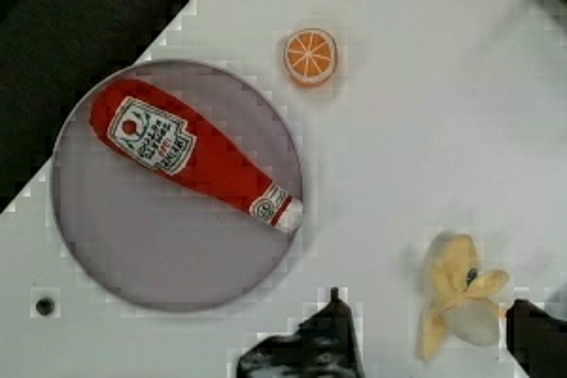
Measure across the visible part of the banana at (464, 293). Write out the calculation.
Actual span ≈ 10.6 cm
Endpoints: (461, 338), (470, 236)
Span in the image = √((470 − 461)² + (338 − 236)²) = 102 px
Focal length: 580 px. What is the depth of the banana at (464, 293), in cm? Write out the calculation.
Depth = focal length × actual span / span in the image = 580 × 10.6 / 102 = 60.3 cm
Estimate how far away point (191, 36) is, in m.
0.602
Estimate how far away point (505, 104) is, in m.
0.614
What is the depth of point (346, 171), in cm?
60.7
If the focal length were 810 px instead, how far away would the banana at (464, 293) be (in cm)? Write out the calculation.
Depth = focal length × actual span / span in the image = 810 × 10.6 / 102 = 84.2 cm
